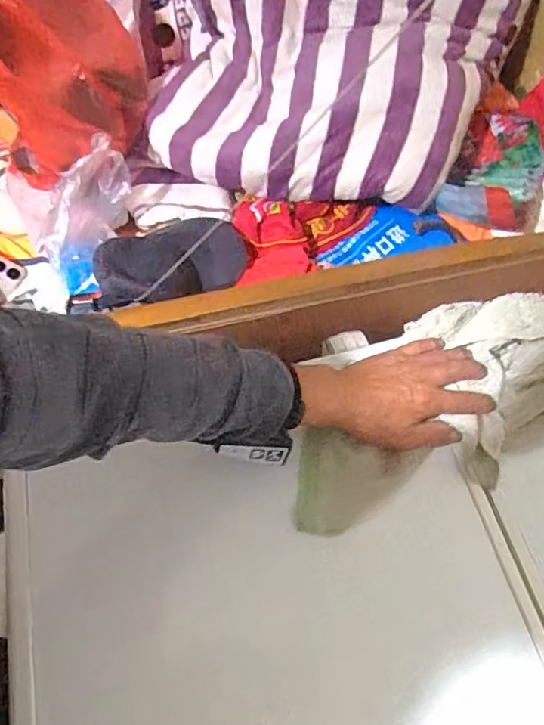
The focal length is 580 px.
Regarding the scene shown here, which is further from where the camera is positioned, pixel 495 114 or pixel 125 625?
pixel 495 114

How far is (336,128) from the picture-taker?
910 mm

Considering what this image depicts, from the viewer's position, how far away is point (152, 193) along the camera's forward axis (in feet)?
3.267

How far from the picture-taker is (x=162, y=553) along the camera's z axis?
30.94 inches

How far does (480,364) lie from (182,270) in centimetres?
45.0

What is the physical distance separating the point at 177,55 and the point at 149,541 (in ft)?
2.981

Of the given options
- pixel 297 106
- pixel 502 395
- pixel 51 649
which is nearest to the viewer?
pixel 502 395

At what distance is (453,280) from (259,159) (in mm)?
399

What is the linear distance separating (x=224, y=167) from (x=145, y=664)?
2.460 feet

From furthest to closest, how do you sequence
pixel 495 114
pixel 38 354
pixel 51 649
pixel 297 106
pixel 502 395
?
pixel 495 114 > pixel 297 106 > pixel 51 649 > pixel 502 395 > pixel 38 354

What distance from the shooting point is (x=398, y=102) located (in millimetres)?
921

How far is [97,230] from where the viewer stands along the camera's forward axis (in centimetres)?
94.3

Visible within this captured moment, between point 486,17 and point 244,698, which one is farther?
point 486,17

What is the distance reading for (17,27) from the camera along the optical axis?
0.866 m

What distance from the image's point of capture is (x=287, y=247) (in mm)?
961

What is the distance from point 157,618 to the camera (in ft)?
2.562

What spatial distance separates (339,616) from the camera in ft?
2.502

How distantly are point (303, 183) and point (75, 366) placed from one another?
66.1 cm

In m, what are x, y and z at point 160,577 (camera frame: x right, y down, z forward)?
(-0.146, 0.282, 0.787)

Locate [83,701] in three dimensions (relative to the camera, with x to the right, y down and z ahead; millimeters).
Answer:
(-233, 419, 755)

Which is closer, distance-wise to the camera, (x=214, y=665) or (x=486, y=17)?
(x=214, y=665)

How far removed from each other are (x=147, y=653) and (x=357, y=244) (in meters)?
0.694

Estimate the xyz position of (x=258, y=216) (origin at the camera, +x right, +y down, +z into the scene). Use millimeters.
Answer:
(-23, -252, 985)
